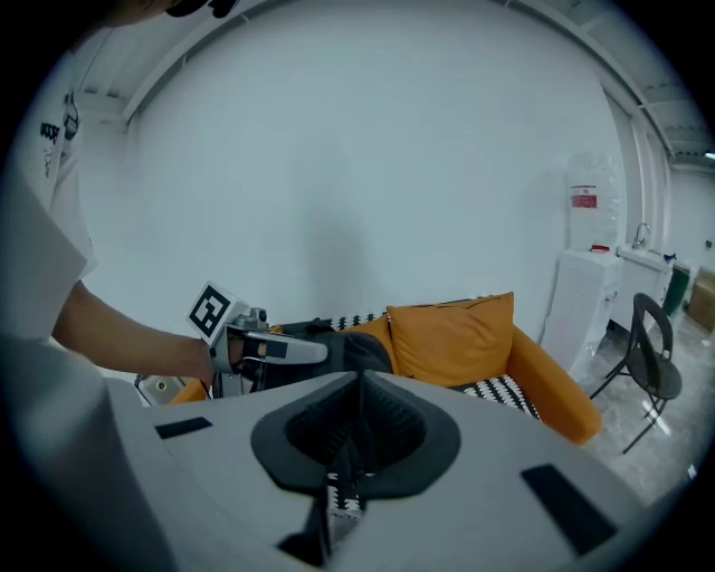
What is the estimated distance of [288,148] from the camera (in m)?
0.601

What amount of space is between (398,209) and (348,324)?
570 millimetres

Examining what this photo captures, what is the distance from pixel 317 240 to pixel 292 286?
0.269 metres

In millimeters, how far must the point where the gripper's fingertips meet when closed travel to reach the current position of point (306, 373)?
140

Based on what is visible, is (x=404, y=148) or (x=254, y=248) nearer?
(x=404, y=148)

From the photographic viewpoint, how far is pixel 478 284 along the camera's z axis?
0.738 metres

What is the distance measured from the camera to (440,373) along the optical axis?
588 mm

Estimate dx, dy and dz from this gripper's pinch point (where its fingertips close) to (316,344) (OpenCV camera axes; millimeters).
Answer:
(-45, 19, 93)

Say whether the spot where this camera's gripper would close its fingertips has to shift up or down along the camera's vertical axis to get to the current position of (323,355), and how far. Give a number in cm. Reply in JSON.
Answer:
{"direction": "down", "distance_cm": 3.4}

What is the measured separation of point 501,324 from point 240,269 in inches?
49.72

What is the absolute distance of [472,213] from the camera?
63.9cm

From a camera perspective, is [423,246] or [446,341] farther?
[423,246]

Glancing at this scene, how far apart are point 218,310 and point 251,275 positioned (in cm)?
76.5

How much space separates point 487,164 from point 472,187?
0.482 feet

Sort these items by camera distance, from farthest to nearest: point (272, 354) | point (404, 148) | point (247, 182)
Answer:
point (247, 182)
point (404, 148)
point (272, 354)

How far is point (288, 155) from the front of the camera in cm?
61.3

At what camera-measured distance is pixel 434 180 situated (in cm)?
61.2

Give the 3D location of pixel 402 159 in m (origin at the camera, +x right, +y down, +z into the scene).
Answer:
(0.182, -0.531, 0.594)

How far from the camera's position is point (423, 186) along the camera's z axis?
24.57 inches

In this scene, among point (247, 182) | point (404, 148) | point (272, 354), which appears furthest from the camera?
point (247, 182)

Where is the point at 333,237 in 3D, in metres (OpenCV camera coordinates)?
(-0.112, -0.218, 0.725)

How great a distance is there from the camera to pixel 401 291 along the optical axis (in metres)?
0.784

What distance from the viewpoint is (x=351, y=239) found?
72.2 centimetres

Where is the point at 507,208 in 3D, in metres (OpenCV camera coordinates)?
(0.705, -0.372, 0.605)

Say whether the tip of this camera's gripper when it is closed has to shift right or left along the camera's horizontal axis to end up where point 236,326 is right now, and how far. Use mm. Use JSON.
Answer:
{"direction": "left", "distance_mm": 143}

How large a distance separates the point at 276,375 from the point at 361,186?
0.711 meters

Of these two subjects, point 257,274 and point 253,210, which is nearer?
point 253,210
